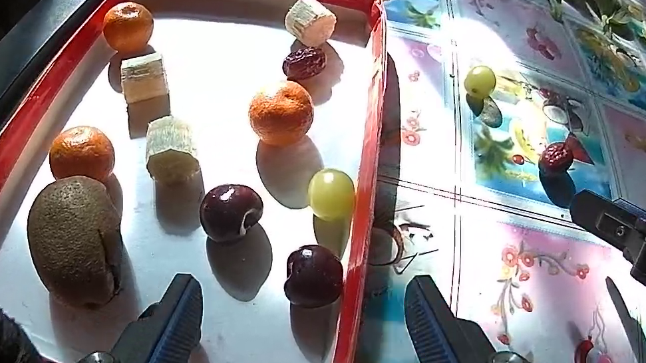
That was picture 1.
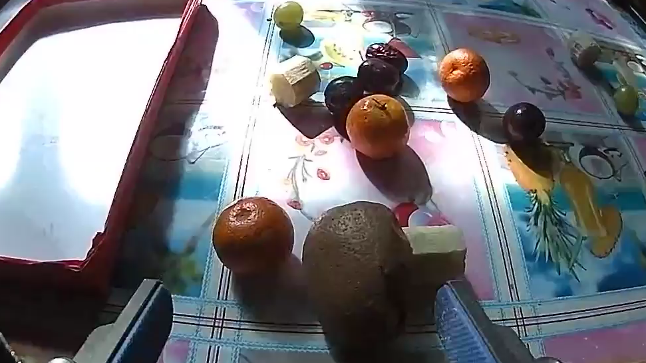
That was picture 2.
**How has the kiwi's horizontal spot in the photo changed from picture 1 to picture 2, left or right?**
Right.

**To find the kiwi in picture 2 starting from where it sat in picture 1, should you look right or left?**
Right.

